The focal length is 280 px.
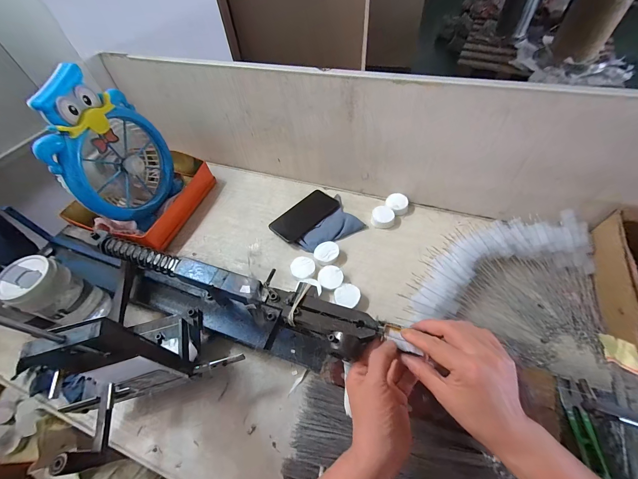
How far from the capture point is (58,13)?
570 mm

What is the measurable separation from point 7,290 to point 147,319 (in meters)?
0.195

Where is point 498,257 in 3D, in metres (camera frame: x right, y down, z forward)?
(0.330, 0.034, 0.508)

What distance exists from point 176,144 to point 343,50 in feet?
2.979

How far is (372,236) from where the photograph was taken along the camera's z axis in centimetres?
59.8

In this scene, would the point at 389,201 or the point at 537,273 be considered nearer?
the point at 537,273

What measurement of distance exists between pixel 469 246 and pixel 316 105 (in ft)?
1.295

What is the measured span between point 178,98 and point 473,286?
749 mm

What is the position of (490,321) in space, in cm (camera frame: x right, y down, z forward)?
(28.9, 13.8, 46.6)

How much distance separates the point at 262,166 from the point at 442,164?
16.98 inches

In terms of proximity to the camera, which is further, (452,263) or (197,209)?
(197,209)

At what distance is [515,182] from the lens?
528mm

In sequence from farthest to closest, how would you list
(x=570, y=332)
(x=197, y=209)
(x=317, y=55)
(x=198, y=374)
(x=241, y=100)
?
(x=317, y=55) → (x=197, y=209) → (x=241, y=100) → (x=570, y=332) → (x=198, y=374)

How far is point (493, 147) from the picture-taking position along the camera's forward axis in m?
0.492

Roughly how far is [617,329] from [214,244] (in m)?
0.730

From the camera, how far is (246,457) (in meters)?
0.392

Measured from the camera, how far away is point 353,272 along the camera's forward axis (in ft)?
1.807

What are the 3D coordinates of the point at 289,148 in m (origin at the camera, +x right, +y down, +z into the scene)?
(-0.069, -0.212, 0.646)

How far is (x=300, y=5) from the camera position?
124.1 centimetres

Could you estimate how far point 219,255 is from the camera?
0.596m

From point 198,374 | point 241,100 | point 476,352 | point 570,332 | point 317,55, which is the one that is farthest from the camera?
point 317,55

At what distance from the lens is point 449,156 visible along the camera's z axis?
0.536 meters

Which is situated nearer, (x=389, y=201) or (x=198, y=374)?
(x=198, y=374)
